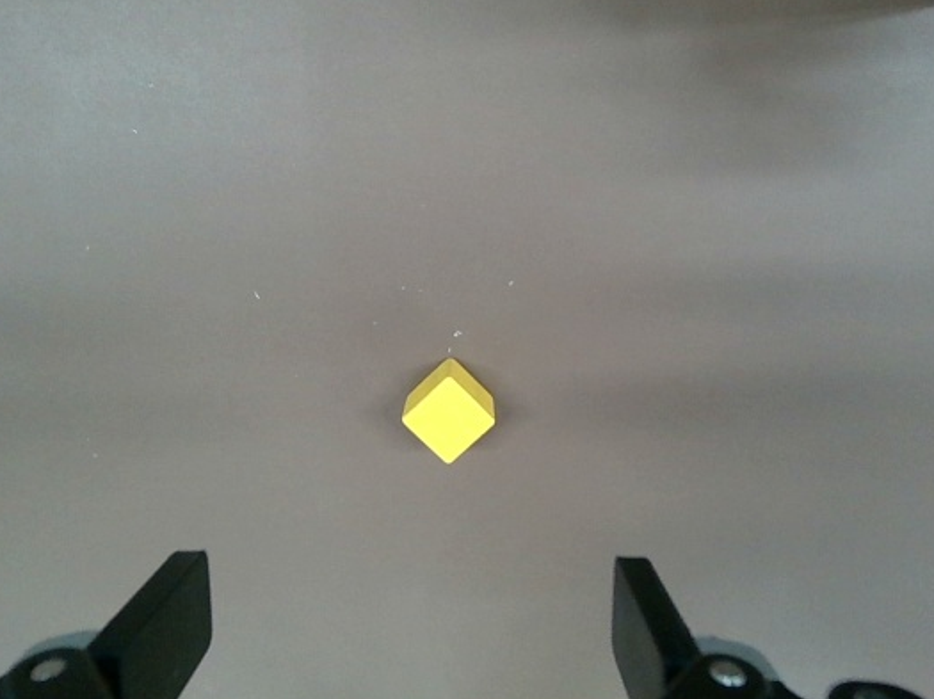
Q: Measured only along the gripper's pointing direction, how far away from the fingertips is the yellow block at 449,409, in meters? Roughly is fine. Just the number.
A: 0.32
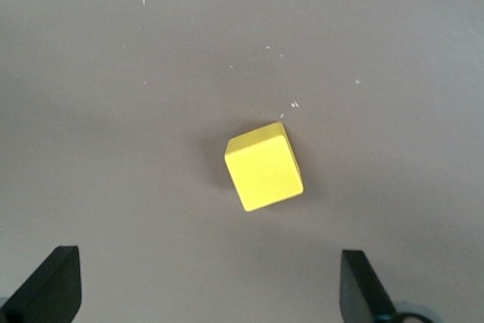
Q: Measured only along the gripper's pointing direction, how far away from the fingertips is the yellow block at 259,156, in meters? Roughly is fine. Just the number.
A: 0.17
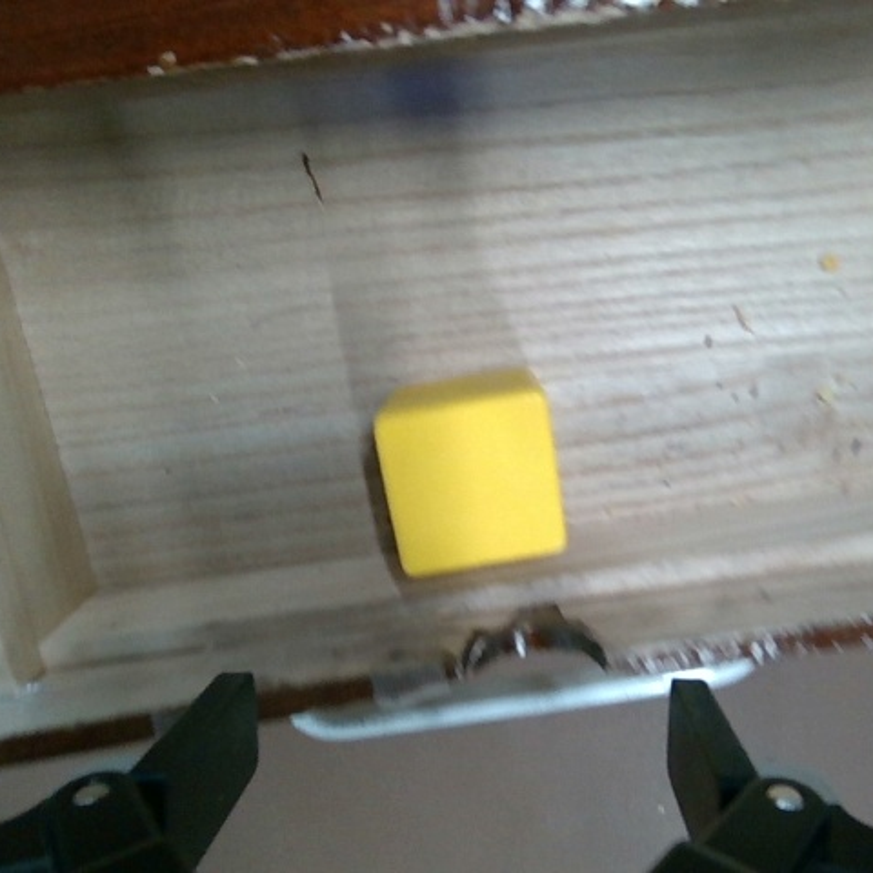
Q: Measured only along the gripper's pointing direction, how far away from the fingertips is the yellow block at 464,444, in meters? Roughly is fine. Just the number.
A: 0.06
